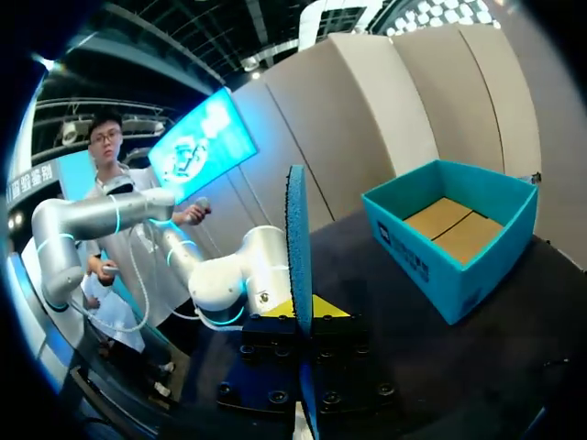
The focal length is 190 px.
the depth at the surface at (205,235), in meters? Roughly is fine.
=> 2.08 meters.
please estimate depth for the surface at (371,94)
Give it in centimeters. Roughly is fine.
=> 117 centimeters.
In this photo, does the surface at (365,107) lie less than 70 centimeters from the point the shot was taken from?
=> No.
